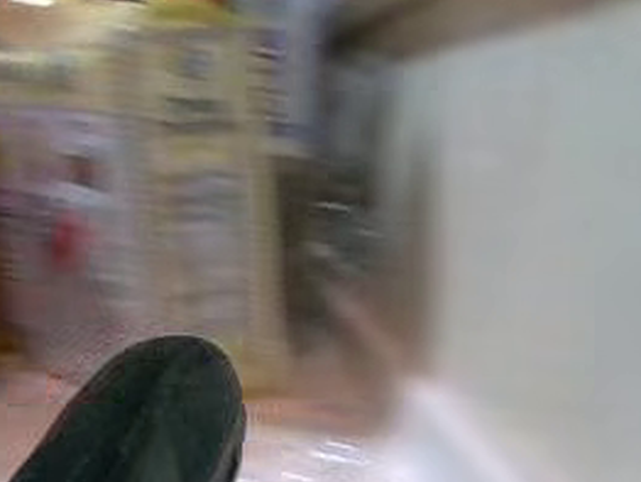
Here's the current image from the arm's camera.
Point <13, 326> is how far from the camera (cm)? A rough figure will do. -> 56 centimetres
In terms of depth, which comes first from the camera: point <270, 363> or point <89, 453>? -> Point <89, 453>
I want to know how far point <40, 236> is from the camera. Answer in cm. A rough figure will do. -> 52 centimetres
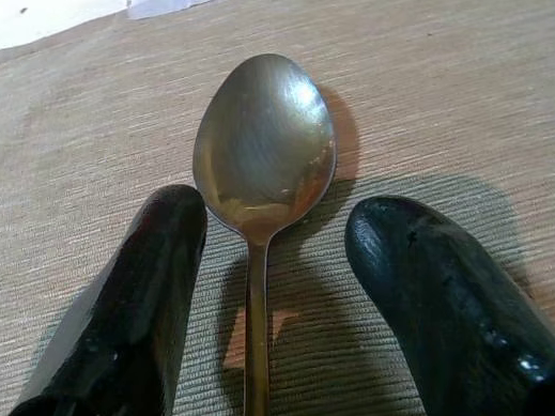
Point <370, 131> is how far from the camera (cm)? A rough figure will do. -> 13 centimetres
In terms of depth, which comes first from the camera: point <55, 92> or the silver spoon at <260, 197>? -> The silver spoon at <260, 197>
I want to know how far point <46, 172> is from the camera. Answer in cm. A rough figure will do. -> 15 centimetres
